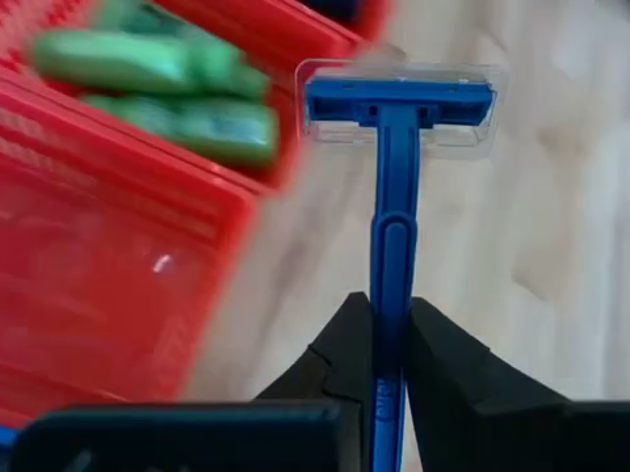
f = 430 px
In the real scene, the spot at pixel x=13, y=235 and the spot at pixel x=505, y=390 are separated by 25.5cm, point to point.
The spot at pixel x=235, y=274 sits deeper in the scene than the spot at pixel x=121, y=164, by 4.9cm.
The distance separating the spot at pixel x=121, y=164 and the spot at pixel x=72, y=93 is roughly 5.7cm.
